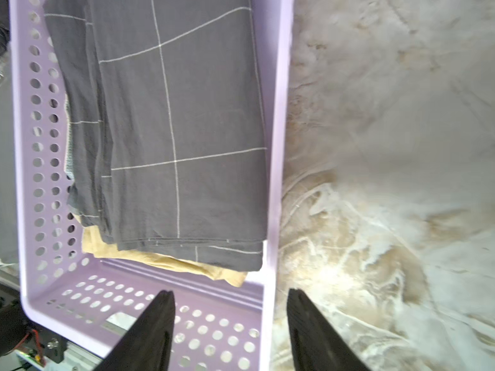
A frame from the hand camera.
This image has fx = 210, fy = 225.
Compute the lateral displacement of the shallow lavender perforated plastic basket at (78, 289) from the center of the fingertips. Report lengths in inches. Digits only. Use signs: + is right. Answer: -6.8
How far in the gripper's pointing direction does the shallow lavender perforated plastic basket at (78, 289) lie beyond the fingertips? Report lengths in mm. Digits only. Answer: 97
